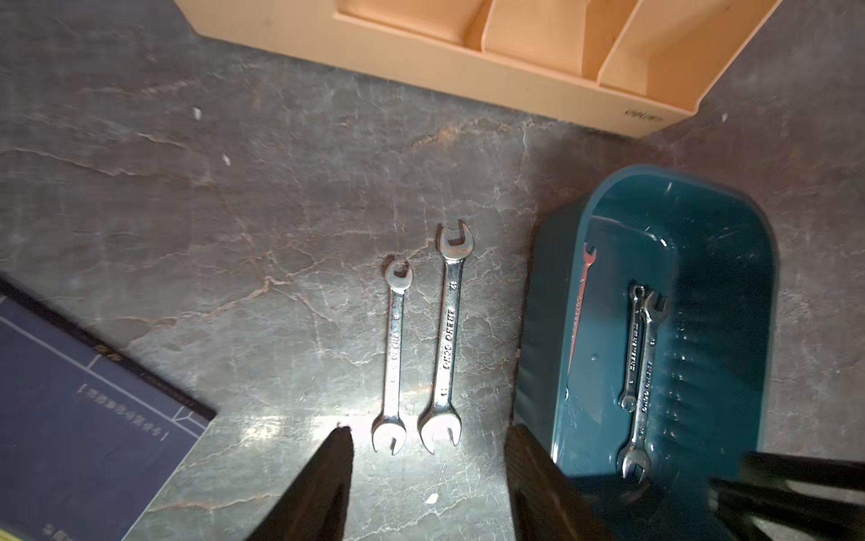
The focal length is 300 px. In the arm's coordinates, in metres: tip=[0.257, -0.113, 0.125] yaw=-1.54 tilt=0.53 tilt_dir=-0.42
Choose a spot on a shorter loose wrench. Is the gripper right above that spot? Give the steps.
Shorter loose wrench: pixel (394, 356)
Spot straight below the gripper: (387, 348)
Gap right in the image ≈ 0.005 m
Gap up in the image ≈ -0.005 m
Image right, in the arm's axes = (cos(yaw), sin(yaw)) = (cos(-1.54), sin(-1.54)) = (0.031, -1.000)
Image up, in the arm's axes = (-sin(yaw), cos(yaw)) = (1.000, 0.031)
Move = gap right * image right + gap up * image up = 0.005 * (0.031, -1.000) + (-0.005) * (1.000, 0.031) = (-0.005, -0.005) m
New position = tip + move = (0.257, -0.113) + (-0.005, -0.005) = (0.252, -0.118) m
Distance to move = sqrt((-0.005)^2 + (-0.005)^2) = 0.007 m
Lined up (within 0.02 m)? 0.007 < 0.02, so yes
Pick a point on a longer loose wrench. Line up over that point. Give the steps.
Longer loose wrench: pixel (447, 341)
Spot straight below the gripper: (387, 348)
Gap right in the image ≈ 0.042 m
Gap up in the image ≈ 0.003 m
Image right, in the arm's axes = (cos(yaw), sin(yaw)) = (cos(-1.54), sin(-1.54)) = (0.031, -1.000)
Image up, in the arm's axes = (-sin(yaw), cos(yaw)) = (1.000, 0.031)
Move = gap right * image right + gap up * image up = 0.042 * (0.031, -1.000) + 0.003 * (1.000, 0.031) = (0.004, -0.042) m
New position = tip + move = (0.257, -0.113) + (0.004, -0.042) = (0.261, -0.155) m
Distance to move = sqrt(0.004^2 + (-0.042)^2) = 0.042 m
Lined up before the move (within 0.02 m)? 0.042 >= 0.02, so no
